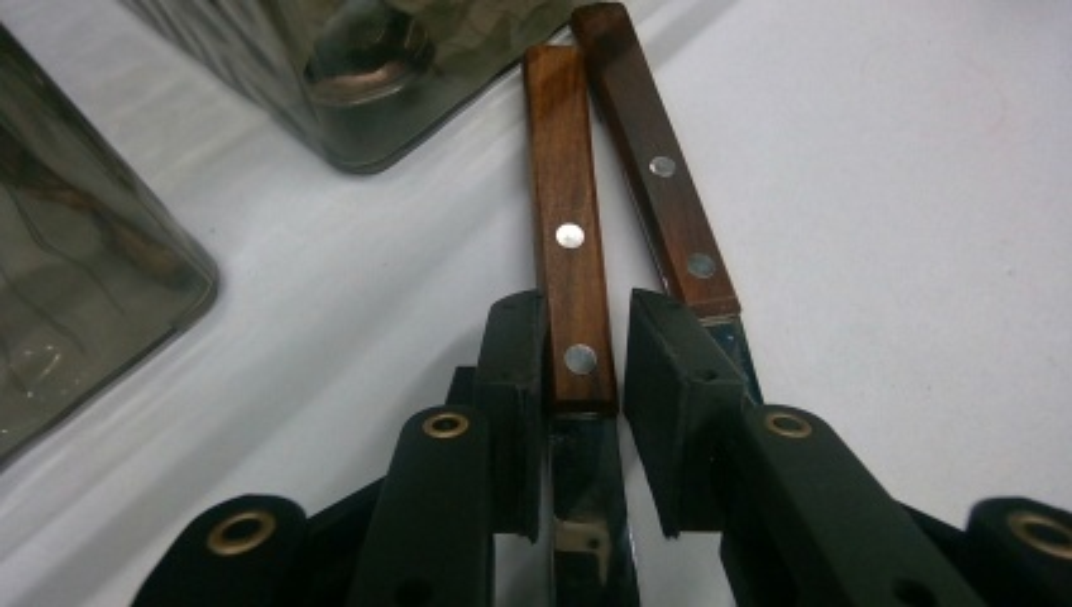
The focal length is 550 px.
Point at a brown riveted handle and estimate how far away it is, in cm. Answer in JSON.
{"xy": [678, 233], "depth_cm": 11.7}
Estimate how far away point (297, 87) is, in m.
0.116
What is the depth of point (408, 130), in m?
0.133
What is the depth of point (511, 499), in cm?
7.3
